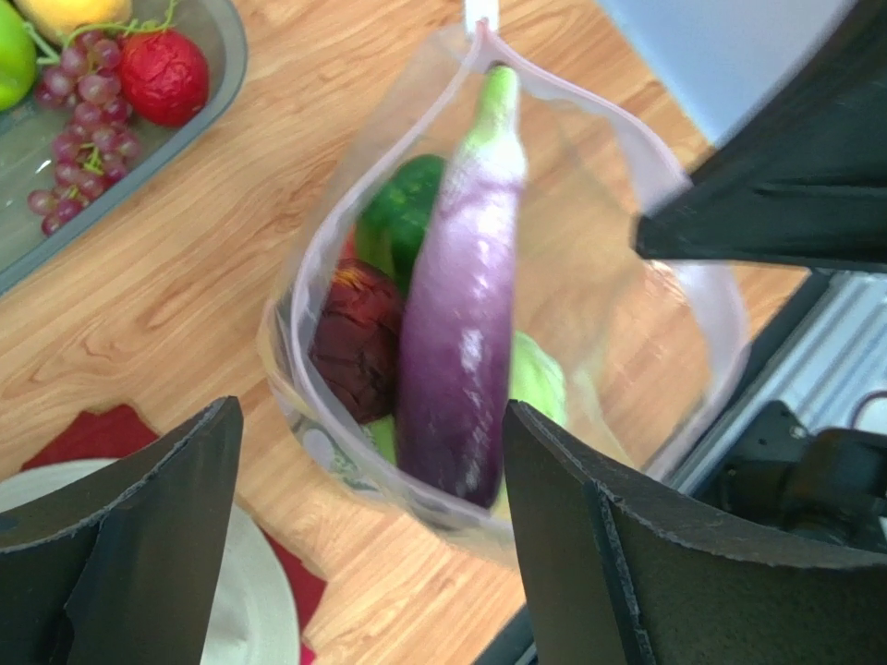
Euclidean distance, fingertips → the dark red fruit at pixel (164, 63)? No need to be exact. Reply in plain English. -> roughly 15 inches
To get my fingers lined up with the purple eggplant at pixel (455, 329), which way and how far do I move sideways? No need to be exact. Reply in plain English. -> It's 1 inch to the right.
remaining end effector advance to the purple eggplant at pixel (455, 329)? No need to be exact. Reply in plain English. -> 2 inches forward.
